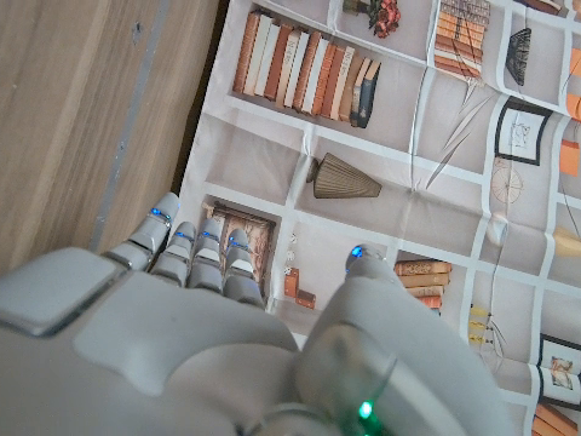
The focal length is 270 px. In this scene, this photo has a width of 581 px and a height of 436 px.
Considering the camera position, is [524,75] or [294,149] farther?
[524,75]

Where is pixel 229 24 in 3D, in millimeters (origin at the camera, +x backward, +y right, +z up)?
(-454, -107, 304)

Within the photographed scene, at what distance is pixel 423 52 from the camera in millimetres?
565

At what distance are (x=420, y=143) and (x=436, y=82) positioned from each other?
0.113 m

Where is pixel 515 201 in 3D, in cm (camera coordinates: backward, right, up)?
(-58.5, 41.6, 2.7)

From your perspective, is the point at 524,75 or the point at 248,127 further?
the point at 524,75

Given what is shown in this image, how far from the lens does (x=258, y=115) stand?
1.519 feet

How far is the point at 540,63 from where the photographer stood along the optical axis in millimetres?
637

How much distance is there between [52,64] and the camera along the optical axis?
12.1 centimetres

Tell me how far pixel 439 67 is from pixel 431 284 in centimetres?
37.7

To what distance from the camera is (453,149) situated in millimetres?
566

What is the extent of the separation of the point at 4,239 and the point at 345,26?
0.584 metres

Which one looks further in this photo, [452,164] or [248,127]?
[452,164]

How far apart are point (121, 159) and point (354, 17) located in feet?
1.668

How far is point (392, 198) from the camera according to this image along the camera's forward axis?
20.63 inches

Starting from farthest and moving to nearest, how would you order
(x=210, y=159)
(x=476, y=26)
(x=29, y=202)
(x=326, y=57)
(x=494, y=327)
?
1. (x=476, y=26)
2. (x=494, y=327)
3. (x=326, y=57)
4. (x=210, y=159)
5. (x=29, y=202)

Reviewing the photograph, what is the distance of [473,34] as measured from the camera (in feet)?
1.991

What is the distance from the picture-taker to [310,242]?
486 millimetres

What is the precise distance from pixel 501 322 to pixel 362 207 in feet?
1.056

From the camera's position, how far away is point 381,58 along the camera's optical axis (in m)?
0.536

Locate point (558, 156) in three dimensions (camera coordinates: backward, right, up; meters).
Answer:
(-0.622, 0.515, 0.110)

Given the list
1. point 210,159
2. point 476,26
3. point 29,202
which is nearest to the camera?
point 29,202

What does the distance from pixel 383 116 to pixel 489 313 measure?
0.385 metres
